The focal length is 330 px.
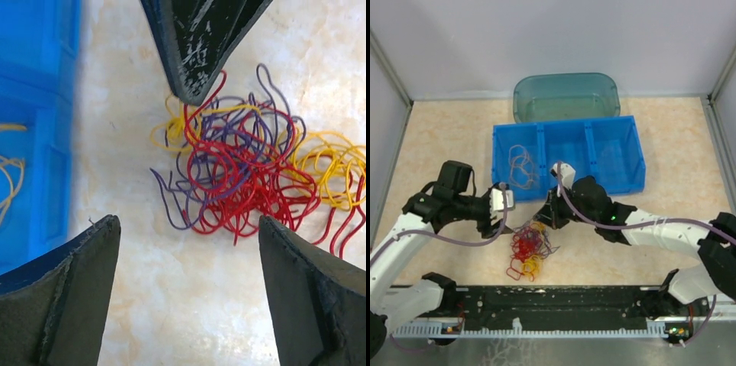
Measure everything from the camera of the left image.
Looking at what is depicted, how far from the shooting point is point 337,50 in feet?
0.922

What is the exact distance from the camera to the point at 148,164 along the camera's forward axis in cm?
29.3

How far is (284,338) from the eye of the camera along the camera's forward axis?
109 mm

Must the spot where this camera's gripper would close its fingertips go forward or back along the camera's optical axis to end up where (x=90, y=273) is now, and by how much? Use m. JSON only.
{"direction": "back", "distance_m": 0.042}

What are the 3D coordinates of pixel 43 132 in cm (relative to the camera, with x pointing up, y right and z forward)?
(3.7, -10.4, 24.7)

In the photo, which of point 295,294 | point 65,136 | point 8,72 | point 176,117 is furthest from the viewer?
point 176,117

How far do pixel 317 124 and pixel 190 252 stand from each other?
0.508ft

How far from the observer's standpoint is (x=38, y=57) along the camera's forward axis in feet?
1.016

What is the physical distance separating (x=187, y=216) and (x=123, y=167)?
72 mm

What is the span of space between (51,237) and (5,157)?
106mm

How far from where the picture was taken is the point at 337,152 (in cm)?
27.2

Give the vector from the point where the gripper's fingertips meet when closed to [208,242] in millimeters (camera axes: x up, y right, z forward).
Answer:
(-32, 20, 134)

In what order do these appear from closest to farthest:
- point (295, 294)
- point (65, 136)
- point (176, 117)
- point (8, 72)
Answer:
point (295, 294) < point (8, 72) < point (65, 136) < point (176, 117)

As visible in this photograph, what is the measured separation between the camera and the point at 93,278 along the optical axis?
0.359ft

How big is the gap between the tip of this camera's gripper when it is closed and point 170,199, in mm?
141

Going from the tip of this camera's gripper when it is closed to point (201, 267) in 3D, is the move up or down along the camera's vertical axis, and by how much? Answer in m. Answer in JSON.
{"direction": "down", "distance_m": 0.053}

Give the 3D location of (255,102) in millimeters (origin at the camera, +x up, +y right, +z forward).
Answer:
(70, 63, 286)

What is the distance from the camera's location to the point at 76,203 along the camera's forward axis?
0.978 feet

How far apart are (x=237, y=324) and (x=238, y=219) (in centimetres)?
8.8

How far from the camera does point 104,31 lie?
30.6 cm

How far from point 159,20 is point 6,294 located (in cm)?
10.7

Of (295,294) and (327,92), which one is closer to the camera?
(295,294)

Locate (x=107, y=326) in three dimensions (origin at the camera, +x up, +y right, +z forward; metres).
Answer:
(-0.125, -0.066, 0.288)

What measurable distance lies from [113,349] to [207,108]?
0.226m

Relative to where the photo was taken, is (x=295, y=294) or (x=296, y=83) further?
(x=296, y=83)

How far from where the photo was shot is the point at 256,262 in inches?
10.92

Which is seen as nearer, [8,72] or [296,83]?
[8,72]
